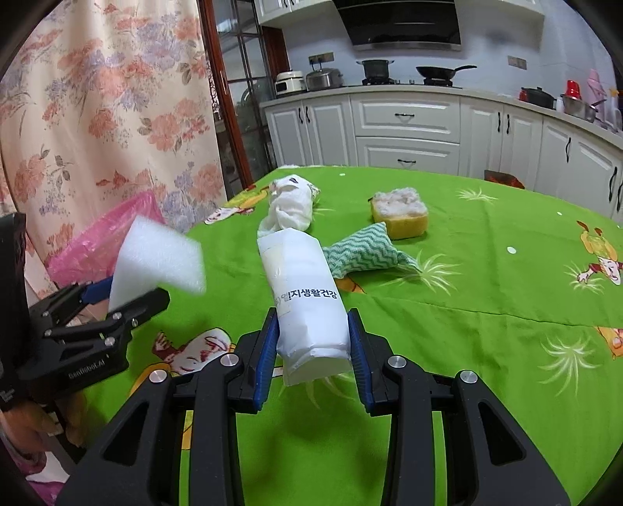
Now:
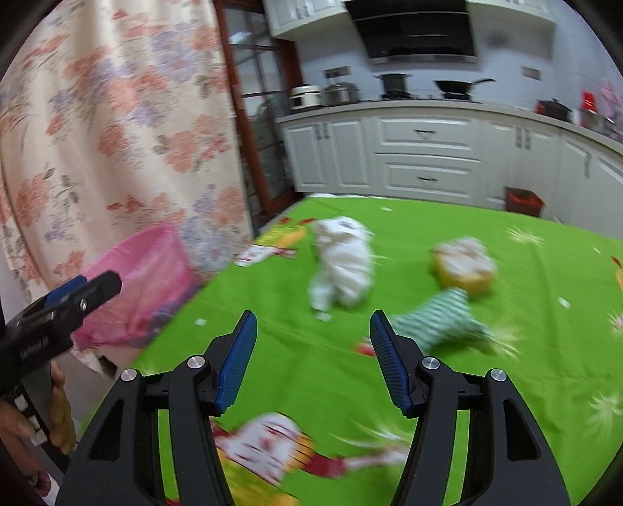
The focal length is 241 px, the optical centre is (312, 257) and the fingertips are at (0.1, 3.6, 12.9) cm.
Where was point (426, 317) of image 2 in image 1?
[345, 243]
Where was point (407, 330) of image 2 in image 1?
[327, 255]
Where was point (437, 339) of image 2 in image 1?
[354, 261]
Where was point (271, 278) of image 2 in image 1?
[230, 230]
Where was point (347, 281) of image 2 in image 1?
[284, 221]
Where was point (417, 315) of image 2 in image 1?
[339, 242]
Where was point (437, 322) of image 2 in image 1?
[354, 245]
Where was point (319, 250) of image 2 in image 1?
[270, 203]
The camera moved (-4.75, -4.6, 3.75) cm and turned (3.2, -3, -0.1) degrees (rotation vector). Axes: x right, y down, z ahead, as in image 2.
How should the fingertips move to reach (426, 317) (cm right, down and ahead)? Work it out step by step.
In image 1: (345, 243)
Lens distortion: too large to triangulate
Depth by eye ≈ 16.3 cm
Right of the camera ≈ 8.6 cm
Down from the camera ≈ 4.6 cm
Offset = (right, down, depth) − fingertips = (8.6, 4.6, 16.3) − (0.1, 3.6, 12.9) = (8.5, 1.0, 3.4) cm
Between the fingers? no
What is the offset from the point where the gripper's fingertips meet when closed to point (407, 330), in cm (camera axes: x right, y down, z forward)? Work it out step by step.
In image 1: (327, 255)
Lens distortion: too large to triangulate
Depth by eye ≈ 16.5 cm
Right of the camera ≈ 7.1 cm
Down from the camera ≈ 5.5 cm
Offset = (right, down, depth) − fingertips = (7.1, 5.5, 16.5) − (0.1, 3.6, 12.9) = (7.0, 1.9, 3.6) cm
Between the fingers? no
